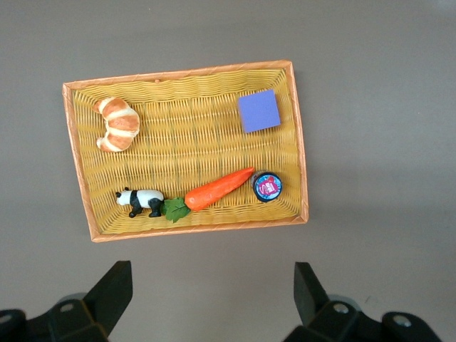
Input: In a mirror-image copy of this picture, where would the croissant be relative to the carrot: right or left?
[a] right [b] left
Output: a
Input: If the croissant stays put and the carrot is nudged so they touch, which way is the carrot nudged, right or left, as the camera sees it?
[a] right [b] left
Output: b
